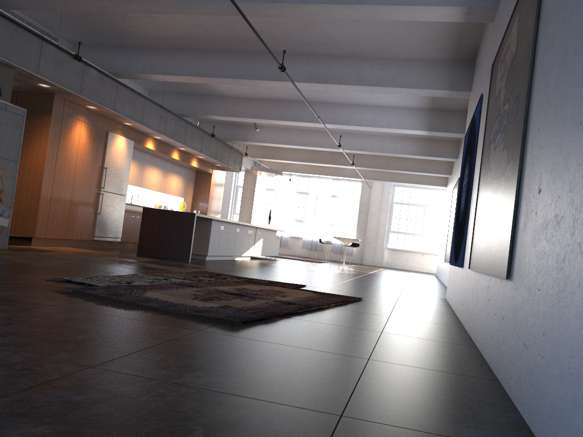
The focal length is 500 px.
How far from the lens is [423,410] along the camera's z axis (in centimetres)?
215

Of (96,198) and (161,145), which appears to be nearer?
(96,198)

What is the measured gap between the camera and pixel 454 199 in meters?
13.5

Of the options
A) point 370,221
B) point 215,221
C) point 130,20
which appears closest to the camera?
point 130,20

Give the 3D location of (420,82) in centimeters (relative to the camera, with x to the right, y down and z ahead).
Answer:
(182, -250, 854)

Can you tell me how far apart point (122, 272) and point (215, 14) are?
11.6 feet

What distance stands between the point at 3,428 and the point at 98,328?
60.0 inches

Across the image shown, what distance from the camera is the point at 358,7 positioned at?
19.4ft

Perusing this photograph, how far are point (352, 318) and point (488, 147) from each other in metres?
2.04

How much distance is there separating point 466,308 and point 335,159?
42.5 feet

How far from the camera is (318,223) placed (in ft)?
76.3

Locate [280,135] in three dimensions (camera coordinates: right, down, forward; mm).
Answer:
(-977, -2823, 15074)

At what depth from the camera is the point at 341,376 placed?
254 centimetres

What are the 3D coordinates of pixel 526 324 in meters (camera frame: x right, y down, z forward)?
(1.01, 0.45, 2.38)

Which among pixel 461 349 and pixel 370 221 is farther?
pixel 370 221

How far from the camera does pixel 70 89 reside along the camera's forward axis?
8571 mm

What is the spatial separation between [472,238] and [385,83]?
4.39 m

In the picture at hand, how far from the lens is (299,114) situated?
11.9 meters

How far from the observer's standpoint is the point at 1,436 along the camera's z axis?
1427 mm

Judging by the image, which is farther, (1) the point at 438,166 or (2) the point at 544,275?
(1) the point at 438,166

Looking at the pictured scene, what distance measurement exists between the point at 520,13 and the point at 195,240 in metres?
8.59

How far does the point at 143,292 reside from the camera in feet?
14.7

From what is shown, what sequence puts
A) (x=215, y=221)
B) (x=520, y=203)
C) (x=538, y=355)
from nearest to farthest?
1. (x=538, y=355)
2. (x=520, y=203)
3. (x=215, y=221)
